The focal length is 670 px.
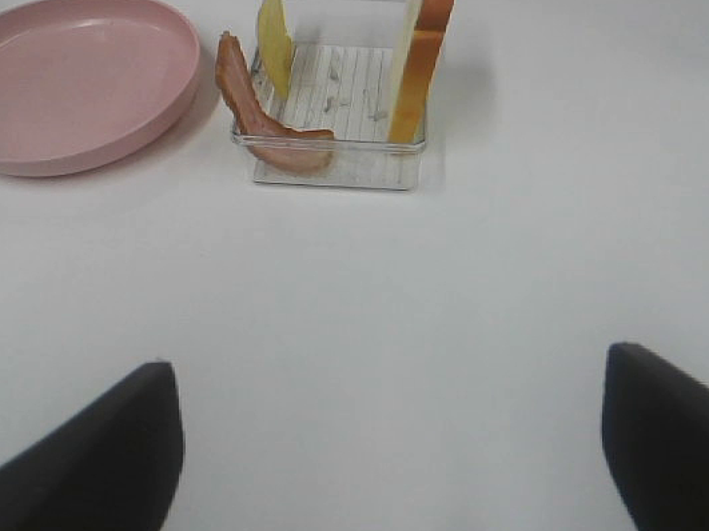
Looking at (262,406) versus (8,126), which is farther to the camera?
(8,126)

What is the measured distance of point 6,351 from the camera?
40.8cm

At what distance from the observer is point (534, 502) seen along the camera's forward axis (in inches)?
13.65

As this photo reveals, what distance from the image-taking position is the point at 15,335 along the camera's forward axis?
0.41 metres

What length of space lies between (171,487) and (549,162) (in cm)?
42.9

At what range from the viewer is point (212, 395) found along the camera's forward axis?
387 mm

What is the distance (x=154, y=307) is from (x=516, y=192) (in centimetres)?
25.8

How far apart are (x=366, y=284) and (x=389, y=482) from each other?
125mm

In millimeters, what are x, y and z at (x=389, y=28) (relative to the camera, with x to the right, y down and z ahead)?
(30, -205, 566)

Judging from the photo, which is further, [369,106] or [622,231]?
[369,106]

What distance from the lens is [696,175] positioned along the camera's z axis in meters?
0.48

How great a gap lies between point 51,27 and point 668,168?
0.52 metres

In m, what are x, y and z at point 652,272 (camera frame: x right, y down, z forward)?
(0.194, 0.005, 0.430)

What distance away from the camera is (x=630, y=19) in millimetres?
598

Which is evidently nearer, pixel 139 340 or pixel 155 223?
pixel 139 340

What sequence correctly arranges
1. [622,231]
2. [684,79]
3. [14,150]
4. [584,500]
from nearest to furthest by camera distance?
1. [584,500]
2. [622,231]
3. [14,150]
4. [684,79]

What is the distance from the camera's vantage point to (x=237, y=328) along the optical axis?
41.3cm

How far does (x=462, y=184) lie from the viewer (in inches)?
18.93

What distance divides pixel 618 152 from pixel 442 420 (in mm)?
260

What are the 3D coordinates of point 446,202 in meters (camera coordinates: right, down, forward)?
(0.066, -0.045, 0.471)

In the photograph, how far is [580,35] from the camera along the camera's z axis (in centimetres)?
58.5

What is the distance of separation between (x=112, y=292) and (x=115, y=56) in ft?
0.79

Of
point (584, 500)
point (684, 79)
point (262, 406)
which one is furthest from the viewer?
point (684, 79)
